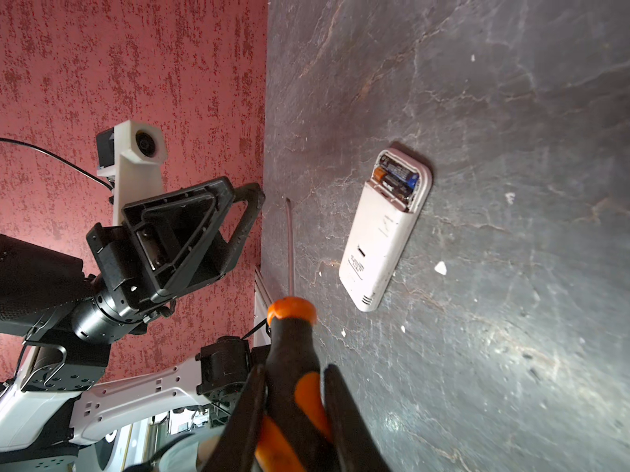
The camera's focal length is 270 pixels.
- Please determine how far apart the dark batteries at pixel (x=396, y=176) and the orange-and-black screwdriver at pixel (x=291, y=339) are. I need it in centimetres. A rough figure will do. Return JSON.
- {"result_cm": 16}
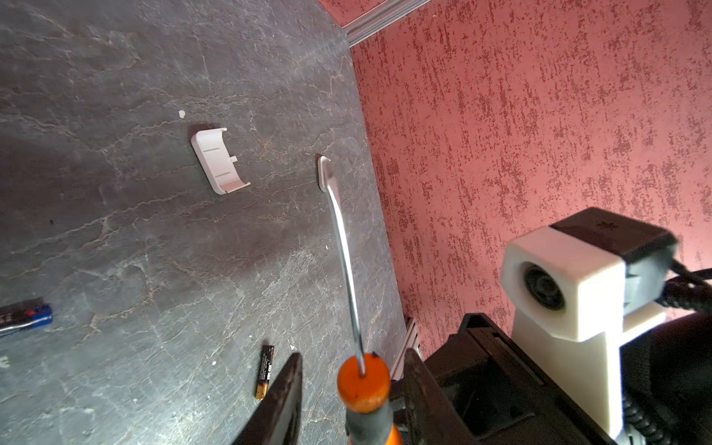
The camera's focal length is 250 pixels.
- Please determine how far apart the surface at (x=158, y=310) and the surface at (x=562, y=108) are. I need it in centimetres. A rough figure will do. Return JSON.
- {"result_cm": 70}
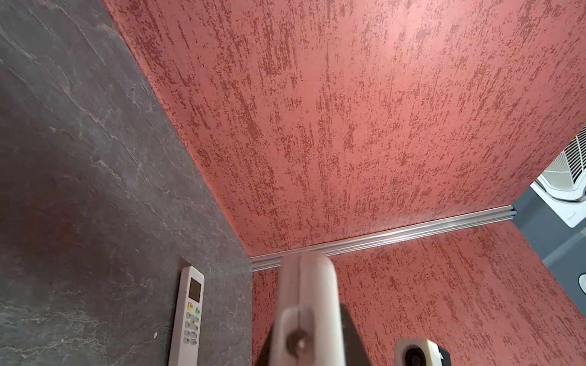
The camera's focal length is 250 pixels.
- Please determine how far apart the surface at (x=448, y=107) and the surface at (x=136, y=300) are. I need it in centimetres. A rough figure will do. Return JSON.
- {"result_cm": 60}
